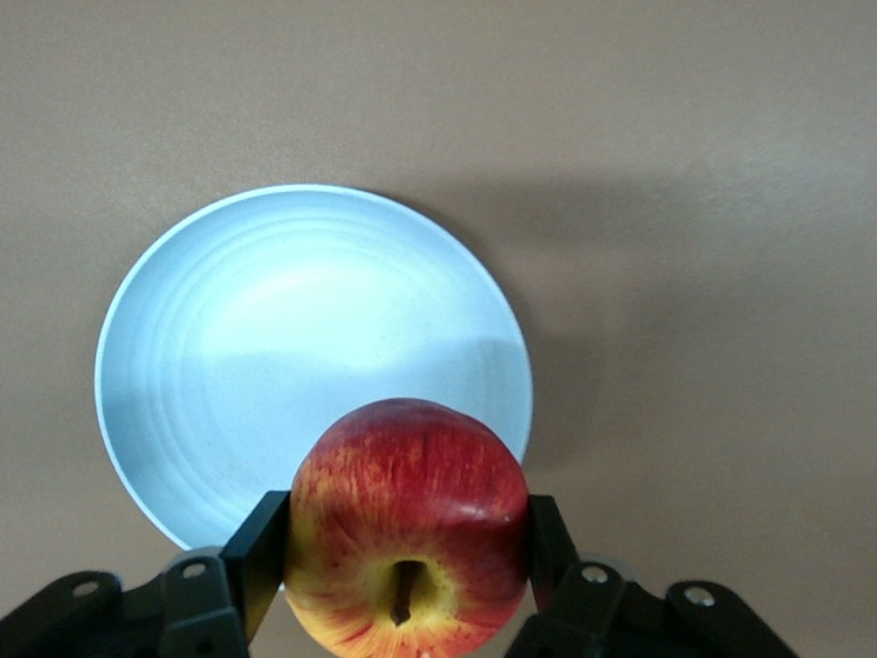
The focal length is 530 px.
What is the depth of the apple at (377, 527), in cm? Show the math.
Real span ≈ 6.0 cm
Edge pixels: (289, 526), (526, 531)
Span in pixels = √((526 − 289)² + (531 − 526)²) = 237 px
Depth = focal length × real span / span in pixels = 530 × 6.0 / 237 = 13.4 cm
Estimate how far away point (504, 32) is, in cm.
23.5
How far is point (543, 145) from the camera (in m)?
0.25
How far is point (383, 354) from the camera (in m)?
0.26
